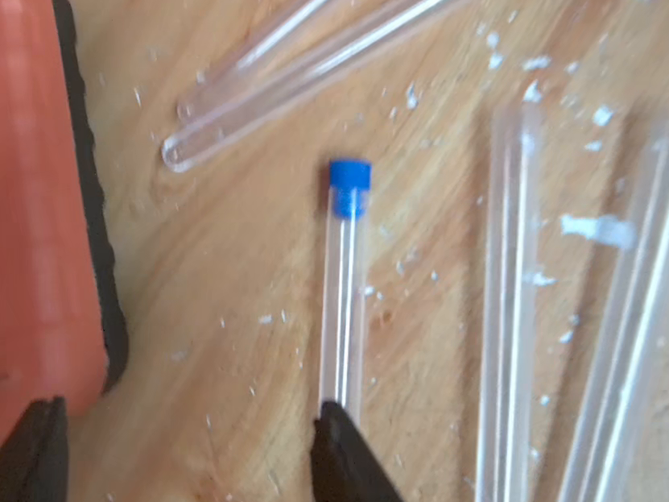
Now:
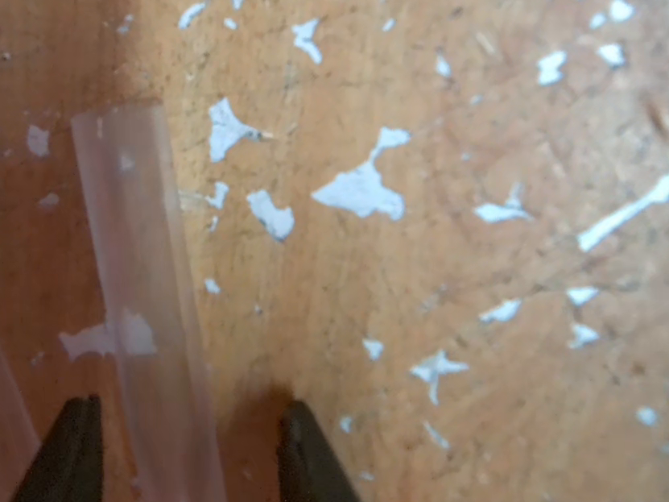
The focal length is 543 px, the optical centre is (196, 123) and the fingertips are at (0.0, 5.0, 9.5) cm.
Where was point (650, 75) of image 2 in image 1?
out of view
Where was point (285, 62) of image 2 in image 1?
out of view
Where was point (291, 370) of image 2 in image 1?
out of view
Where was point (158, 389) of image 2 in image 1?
[622, 269]
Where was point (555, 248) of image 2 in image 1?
out of view
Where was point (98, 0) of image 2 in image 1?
out of view
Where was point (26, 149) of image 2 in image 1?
[592, 117]
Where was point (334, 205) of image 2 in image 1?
out of view
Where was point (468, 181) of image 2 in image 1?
out of view
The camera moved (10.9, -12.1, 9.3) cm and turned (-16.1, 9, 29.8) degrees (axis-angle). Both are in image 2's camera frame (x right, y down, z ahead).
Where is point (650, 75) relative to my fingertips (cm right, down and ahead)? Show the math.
Match in image 1: out of view, so can't triangulate
Depth by eye ≈ 7.6 cm
Right of the camera = (x - centre x) × depth / focal length = (650 - 196) × 7.6 / 543 = 6.4 cm
Down from the camera = (y - centre y) × depth / focal length = (75 - 123) × 7.6 / 543 = -0.7 cm
Offset = (right, down, depth) - fingertips = (6.4, -0.7, 7.6) - (0.0, 5.0, 9.5) = (6.4, -5.7, -1.9) cm
Is that point where the fingertips would close? no
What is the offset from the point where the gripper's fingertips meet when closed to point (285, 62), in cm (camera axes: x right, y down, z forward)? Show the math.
Match in image 1: out of view, so can't triangulate
Depth by eye ≈ 8.7 cm
Right of the camera = (x - centre x) × depth / focal length = (285 - 196) × 8.7 / 543 = 1.4 cm
Down from the camera = (y - centre y) × depth / focal length = (62 - 123) × 8.7 / 543 = -1.0 cm
Offset = (right, down, depth) - fingertips = (1.4, -1.0, 8.7) - (0.0, 5.0, 9.5) = (1.4, -6.0, -0.8) cm
Is that point where the fingertips would close? no
